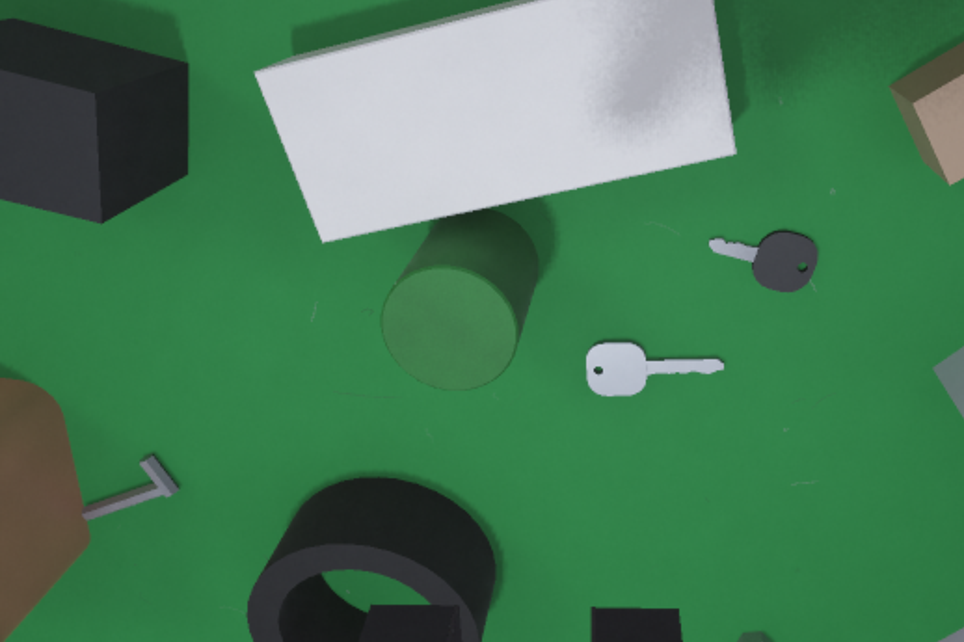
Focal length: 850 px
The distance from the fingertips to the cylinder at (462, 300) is 0.16 metres.
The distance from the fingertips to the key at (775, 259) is 0.23 metres.
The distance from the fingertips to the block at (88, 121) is 0.23 metres.
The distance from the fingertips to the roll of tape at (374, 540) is 0.23 metres.
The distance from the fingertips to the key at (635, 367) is 0.22 metres.
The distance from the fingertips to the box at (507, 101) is 0.19 metres.
